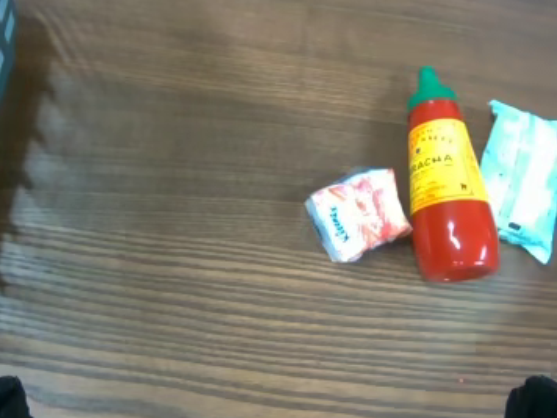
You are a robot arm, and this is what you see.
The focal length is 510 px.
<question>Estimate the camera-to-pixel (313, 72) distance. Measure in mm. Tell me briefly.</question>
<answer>The depth is 436 millimetres.</answer>
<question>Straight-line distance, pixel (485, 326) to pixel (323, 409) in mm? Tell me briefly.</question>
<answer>149 millimetres</answer>
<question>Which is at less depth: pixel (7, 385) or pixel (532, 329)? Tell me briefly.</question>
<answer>Pixel (7, 385), by the look of it.</answer>
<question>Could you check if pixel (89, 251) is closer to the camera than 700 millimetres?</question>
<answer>yes</answer>
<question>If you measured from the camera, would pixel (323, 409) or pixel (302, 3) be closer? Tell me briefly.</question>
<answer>Pixel (323, 409) is nearer the lens.</answer>
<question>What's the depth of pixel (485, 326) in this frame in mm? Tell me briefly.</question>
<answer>That's 405 millimetres.</answer>
